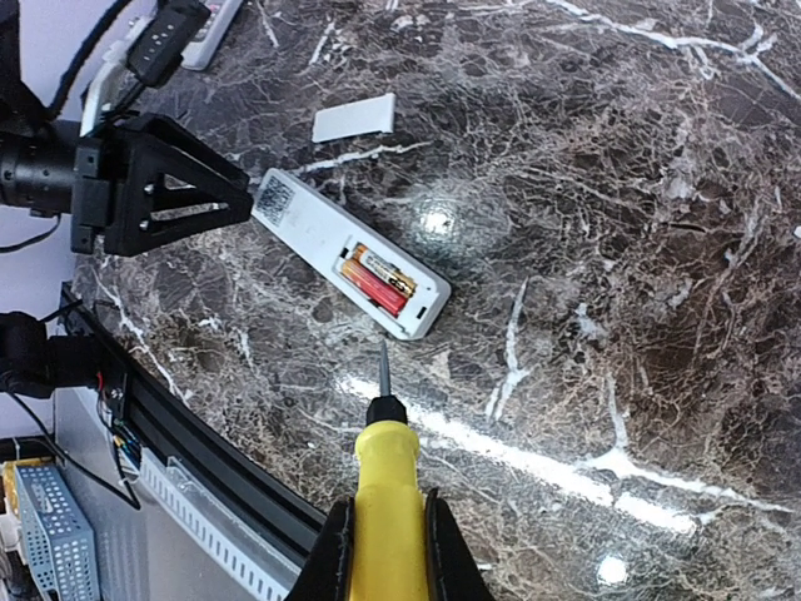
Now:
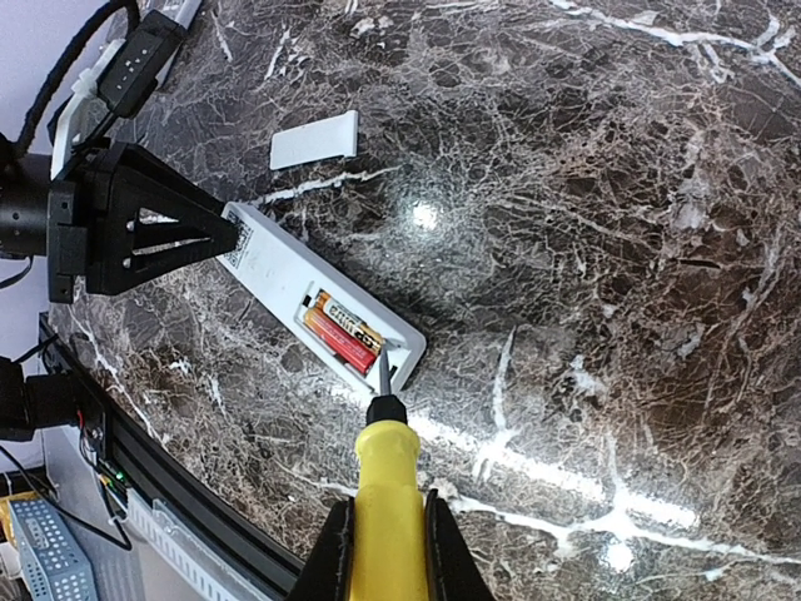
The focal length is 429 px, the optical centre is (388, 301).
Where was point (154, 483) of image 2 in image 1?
[171, 440]
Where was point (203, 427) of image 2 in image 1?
[228, 380]
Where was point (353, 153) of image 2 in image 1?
[390, 129]
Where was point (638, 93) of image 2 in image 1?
[637, 86]
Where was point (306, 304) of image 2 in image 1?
[343, 256]
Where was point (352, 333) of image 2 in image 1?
[386, 280]
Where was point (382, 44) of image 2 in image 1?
[419, 38]
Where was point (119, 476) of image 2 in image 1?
[134, 436]
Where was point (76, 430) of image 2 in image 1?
[94, 393]
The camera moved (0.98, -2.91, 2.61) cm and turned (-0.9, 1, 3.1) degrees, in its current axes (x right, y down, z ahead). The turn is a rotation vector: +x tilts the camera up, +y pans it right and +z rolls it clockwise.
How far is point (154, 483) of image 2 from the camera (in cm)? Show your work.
Match in image 1: (171, 440)
Lens distortion: too large to triangulate
Estimated depth ≈ 32.8 cm
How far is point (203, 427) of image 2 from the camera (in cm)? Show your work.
Match in image 1: (228, 380)
Lens distortion: too large to triangulate
Estimated depth ≈ 28.5 cm
